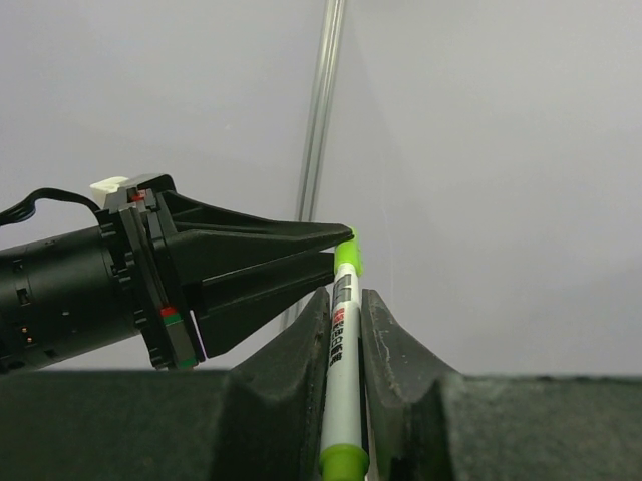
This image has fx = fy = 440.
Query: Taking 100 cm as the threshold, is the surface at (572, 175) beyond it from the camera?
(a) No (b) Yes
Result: (a) No
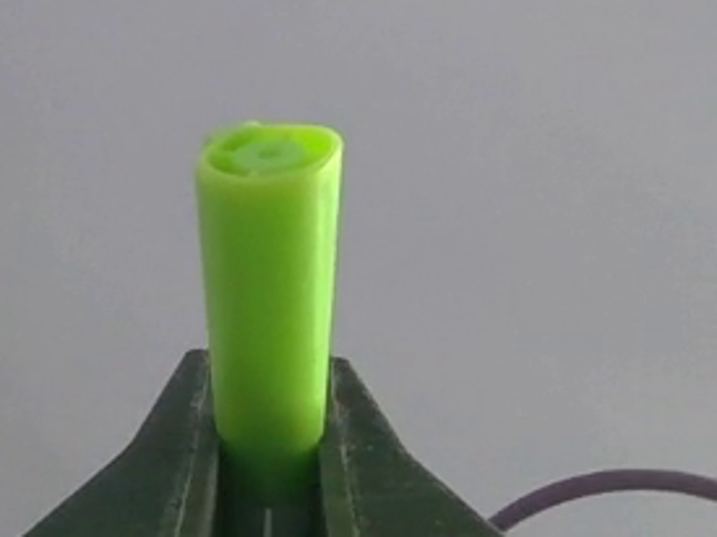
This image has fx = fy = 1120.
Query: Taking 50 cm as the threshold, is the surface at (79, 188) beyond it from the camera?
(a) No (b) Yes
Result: (b) Yes
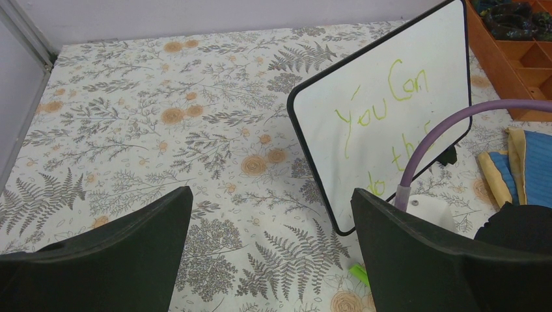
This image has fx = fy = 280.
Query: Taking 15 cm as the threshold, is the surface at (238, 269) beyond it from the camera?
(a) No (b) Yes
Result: (b) Yes
